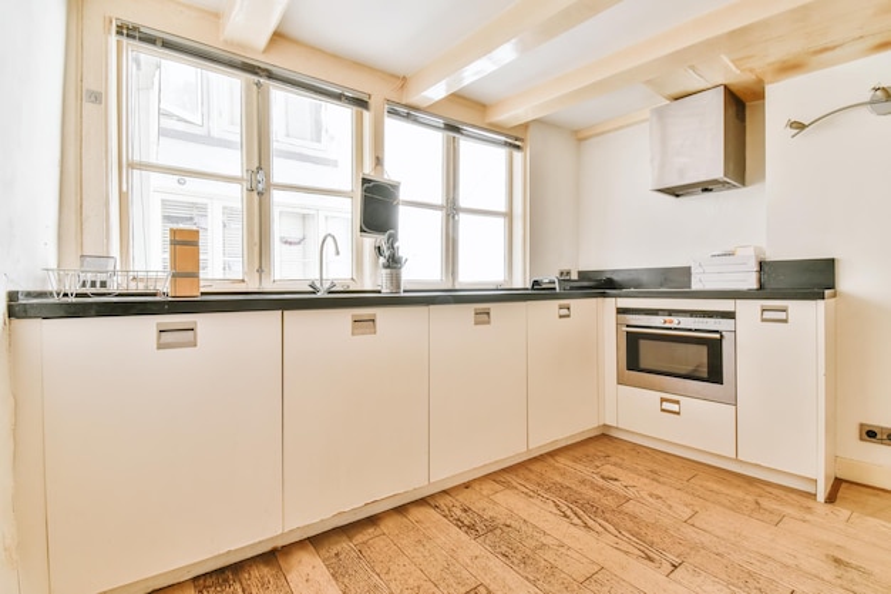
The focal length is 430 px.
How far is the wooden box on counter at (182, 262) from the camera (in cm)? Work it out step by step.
Edges: (184, 227), (185, 297)
Real size ≈ 25.1 cm
Size in the image = √((185 - 184)² + (297 - 227)²) = 70 px
Distance from the camera = focal length × real size / size in the image = 430 × 25.1 / 70 = 154.2 cm
